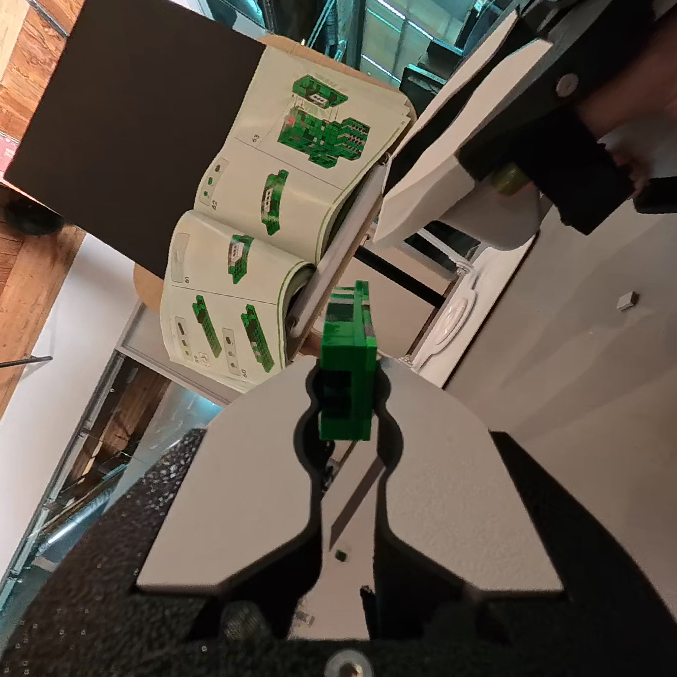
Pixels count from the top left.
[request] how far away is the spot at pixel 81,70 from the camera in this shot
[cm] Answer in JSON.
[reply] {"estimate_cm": 56}
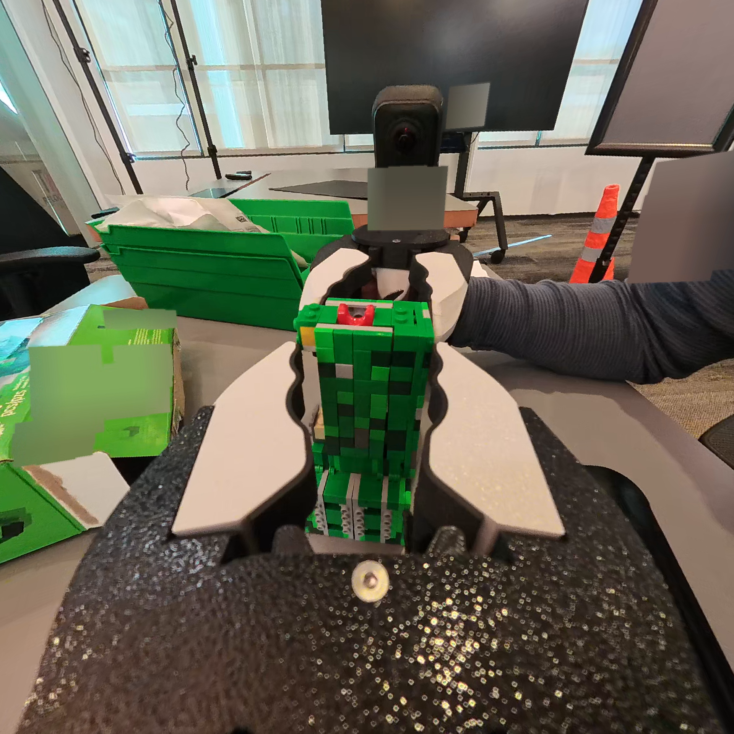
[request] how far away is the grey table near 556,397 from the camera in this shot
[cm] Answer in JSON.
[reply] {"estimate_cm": 30}
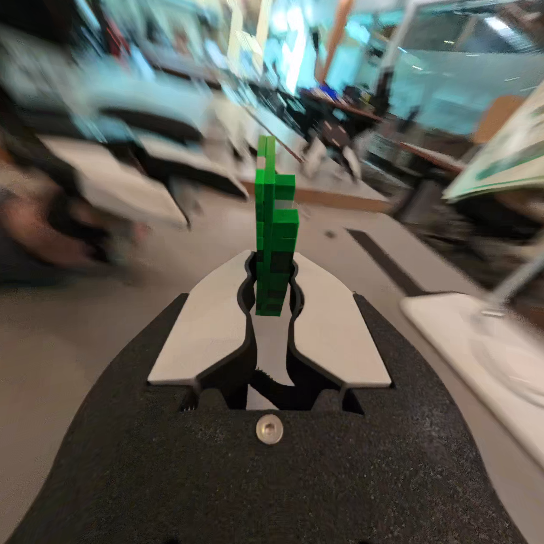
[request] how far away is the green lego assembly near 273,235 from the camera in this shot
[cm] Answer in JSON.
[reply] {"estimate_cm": 9}
